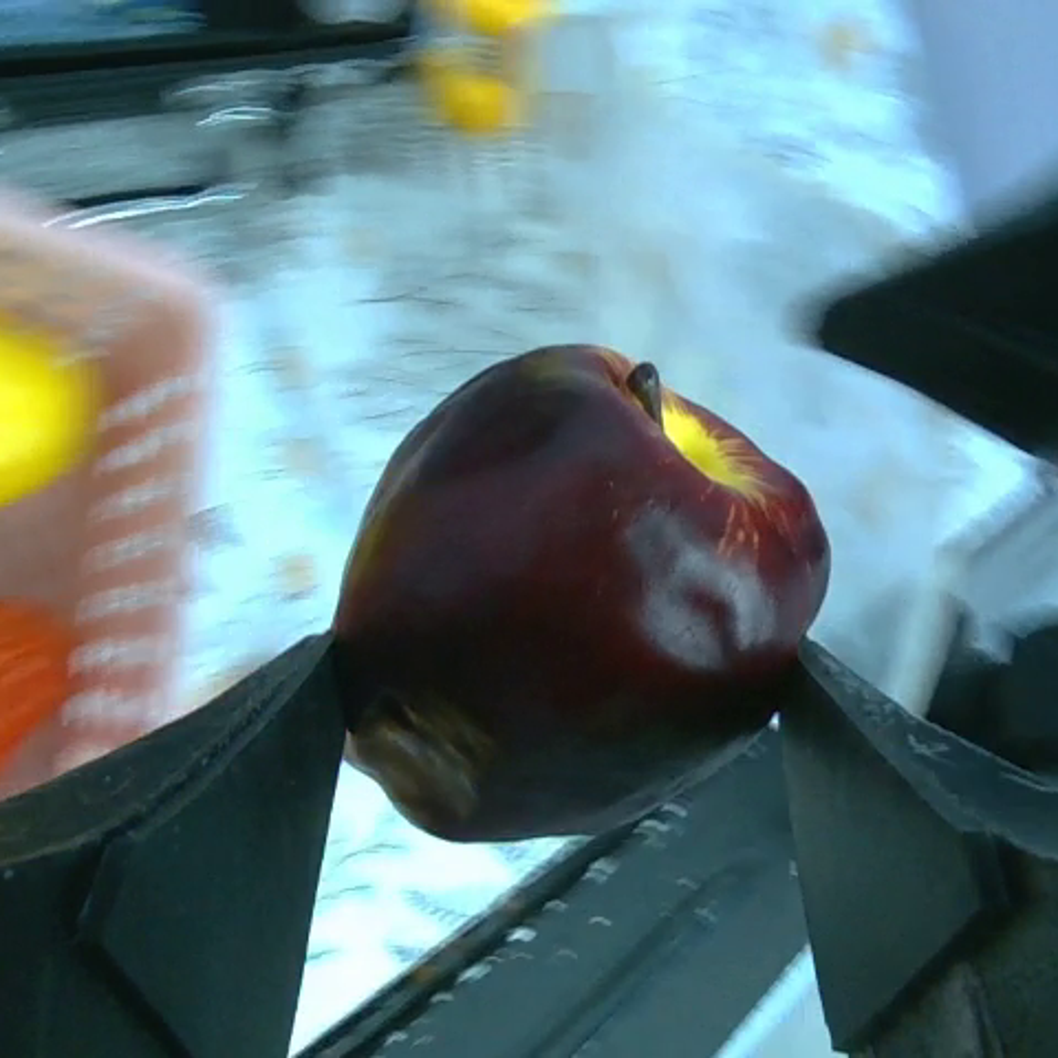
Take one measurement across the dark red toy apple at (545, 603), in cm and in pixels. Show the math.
Actual span ≈ 5.9 cm
Endpoints: (381, 480), (736, 748)
Apparent span = sqrt((736 - 381)^2 + (748 - 480)^2) = 445 px
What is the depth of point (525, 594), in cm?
11.1
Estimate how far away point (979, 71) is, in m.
0.694
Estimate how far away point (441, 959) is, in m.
0.066
